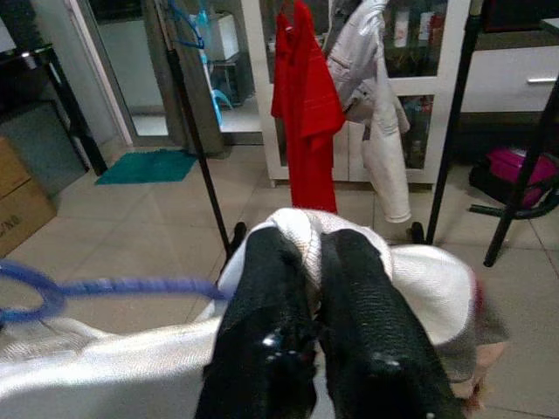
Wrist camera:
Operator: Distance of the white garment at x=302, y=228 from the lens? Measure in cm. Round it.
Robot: 9 cm
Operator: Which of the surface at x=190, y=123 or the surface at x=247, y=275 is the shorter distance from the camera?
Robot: The surface at x=247, y=275
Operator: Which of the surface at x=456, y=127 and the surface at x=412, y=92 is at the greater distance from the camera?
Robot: The surface at x=412, y=92
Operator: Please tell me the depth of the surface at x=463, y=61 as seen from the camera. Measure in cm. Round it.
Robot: 76 cm
